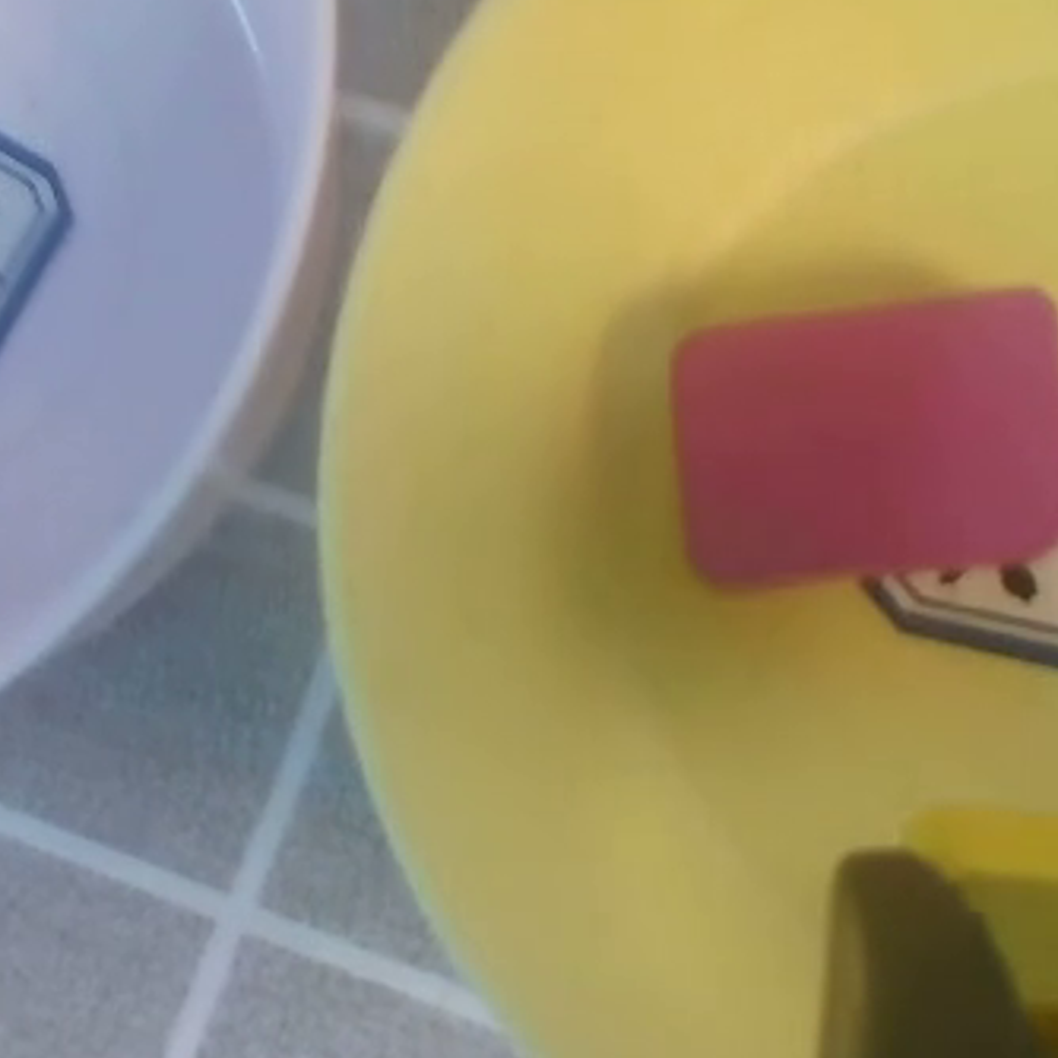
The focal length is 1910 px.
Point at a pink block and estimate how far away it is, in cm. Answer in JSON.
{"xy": [872, 435], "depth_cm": 16.5}
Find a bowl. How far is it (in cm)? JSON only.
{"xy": [549, 799], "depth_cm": 15.8}
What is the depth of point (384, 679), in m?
0.140
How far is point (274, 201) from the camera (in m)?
0.189
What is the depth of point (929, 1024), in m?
0.091
